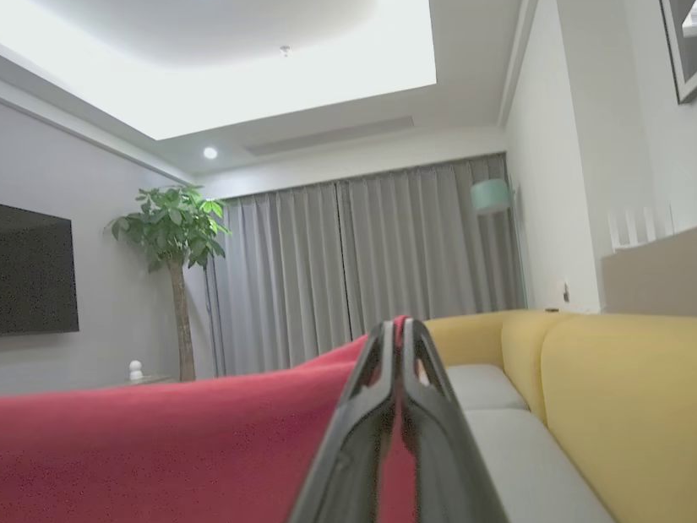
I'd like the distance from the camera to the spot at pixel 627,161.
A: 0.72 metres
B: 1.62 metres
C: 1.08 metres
B
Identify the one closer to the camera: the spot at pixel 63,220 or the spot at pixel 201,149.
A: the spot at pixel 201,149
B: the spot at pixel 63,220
B
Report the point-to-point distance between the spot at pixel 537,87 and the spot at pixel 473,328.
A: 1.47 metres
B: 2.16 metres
A
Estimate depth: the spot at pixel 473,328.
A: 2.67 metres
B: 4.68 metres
A
